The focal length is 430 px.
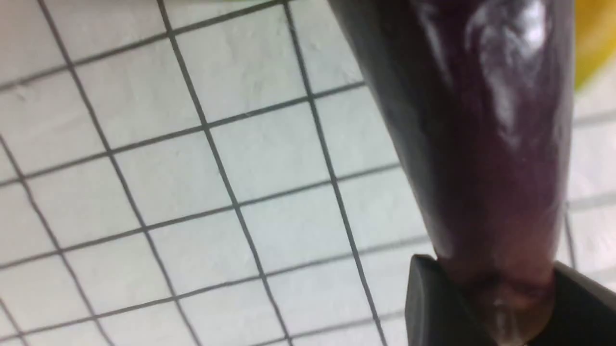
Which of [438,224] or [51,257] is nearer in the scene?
[438,224]

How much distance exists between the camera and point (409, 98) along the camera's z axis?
0.08 m

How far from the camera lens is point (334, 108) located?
7.30 inches

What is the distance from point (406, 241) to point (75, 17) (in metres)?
0.17

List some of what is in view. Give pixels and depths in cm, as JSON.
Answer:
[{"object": "eggplant", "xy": [481, 144], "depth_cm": 7.5}]

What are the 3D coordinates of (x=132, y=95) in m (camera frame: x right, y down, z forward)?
(-0.077, -0.036, 0.189)

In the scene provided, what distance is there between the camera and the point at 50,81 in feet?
0.62

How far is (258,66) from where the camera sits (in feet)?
0.59

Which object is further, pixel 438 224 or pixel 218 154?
pixel 218 154

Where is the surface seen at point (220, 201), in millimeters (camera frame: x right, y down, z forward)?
(-43, 11, 203)

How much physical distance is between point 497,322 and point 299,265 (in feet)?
0.43

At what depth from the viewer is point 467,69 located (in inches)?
2.70

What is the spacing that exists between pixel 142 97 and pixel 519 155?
0.16m

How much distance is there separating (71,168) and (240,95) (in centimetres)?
8.8

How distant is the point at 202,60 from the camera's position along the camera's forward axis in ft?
0.60

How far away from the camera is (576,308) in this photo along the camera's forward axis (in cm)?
9.2

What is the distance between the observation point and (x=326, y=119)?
0.19 m
